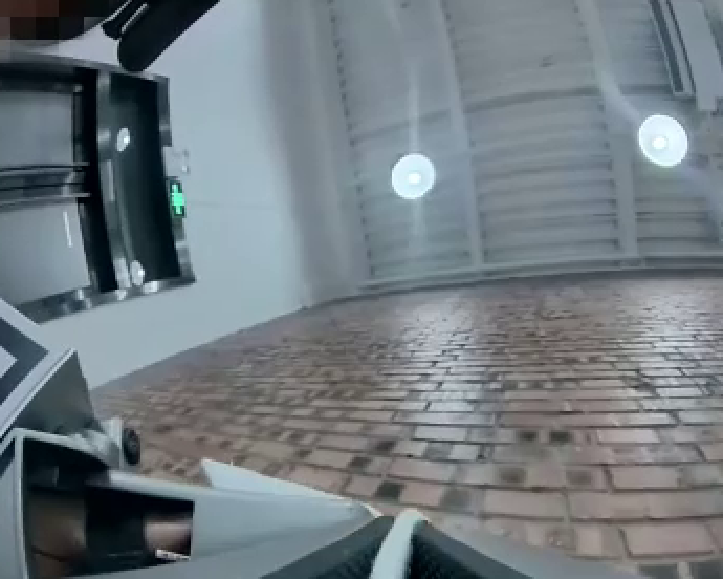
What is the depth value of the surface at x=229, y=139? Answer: 3.230m.
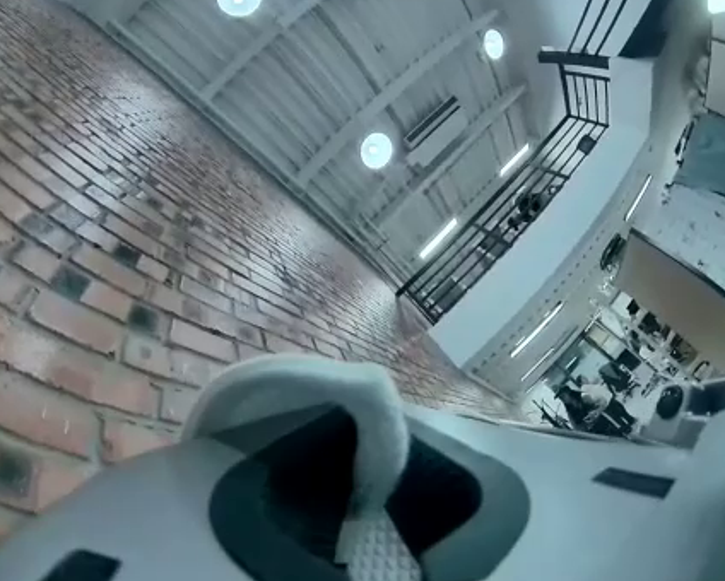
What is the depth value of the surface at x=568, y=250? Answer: 2.559m.
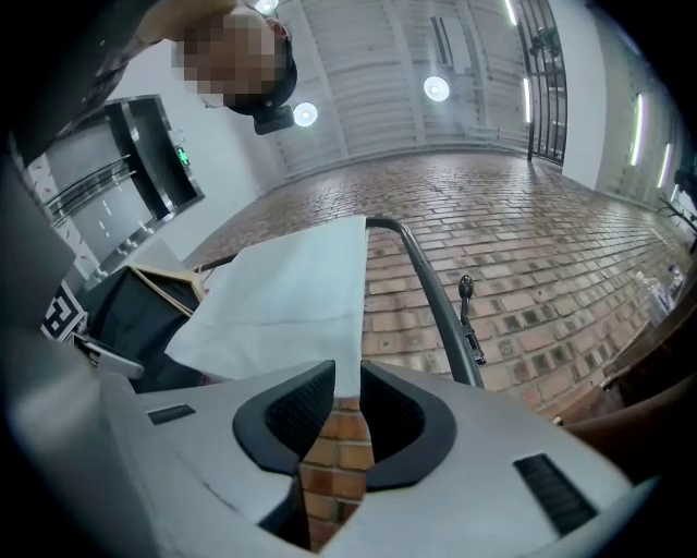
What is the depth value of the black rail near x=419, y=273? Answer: 0.222m.
